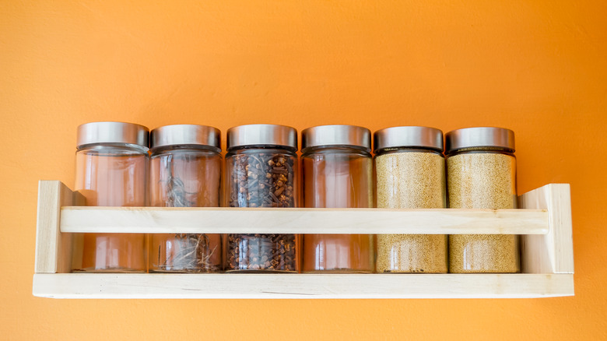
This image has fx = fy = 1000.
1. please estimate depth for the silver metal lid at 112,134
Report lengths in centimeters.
It's roughly 75.3 centimeters from the lens.
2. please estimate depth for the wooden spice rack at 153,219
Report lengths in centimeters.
It's roughly 72.1 centimeters from the lens.
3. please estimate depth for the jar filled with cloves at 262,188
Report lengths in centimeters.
It's roughly 74.9 centimeters from the lens.
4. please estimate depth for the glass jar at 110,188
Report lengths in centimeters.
It's roughly 75.8 centimeters from the lens.
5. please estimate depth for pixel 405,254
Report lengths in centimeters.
It's roughly 75.0 centimeters from the lens.
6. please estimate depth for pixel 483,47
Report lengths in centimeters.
It's roughly 88.1 centimeters from the lens.
